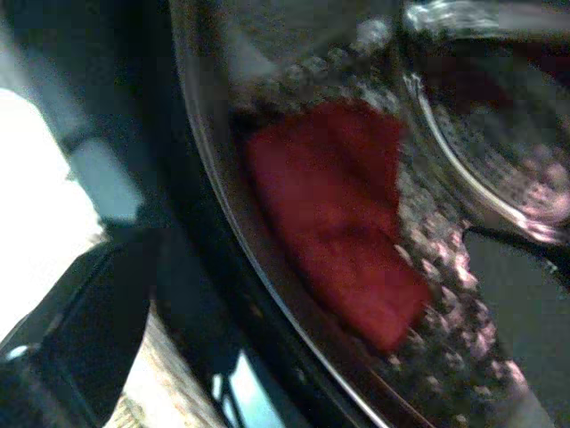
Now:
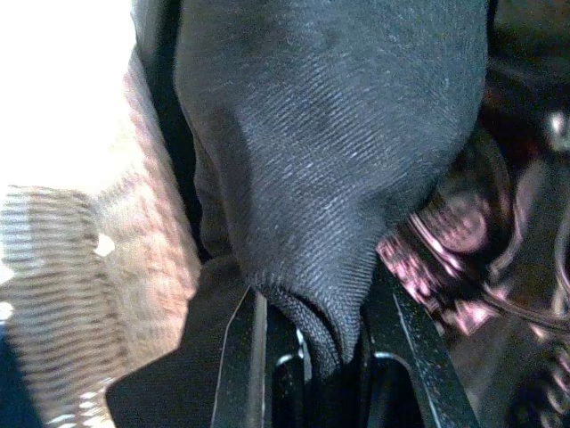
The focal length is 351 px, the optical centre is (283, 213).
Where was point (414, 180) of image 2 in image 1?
moved
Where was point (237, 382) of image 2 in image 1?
on the gripper
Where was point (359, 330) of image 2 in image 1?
on the gripper
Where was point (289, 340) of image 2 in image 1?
moved
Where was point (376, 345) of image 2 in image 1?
on the gripper
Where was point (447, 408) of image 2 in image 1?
on the gripper
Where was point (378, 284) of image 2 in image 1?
on the gripper
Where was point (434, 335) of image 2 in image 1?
on the gripper
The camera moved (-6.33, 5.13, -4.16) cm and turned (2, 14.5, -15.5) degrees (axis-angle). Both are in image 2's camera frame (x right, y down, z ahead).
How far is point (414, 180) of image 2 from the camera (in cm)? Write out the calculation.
Same point in image 1: it moved, so can't triangulate
Estimated depth ≈ 9.3 cm
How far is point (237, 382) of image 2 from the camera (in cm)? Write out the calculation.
Same point in image 1: it moves with the camera, so can't triangulate
Estimated depth ≈ 6.6 cm
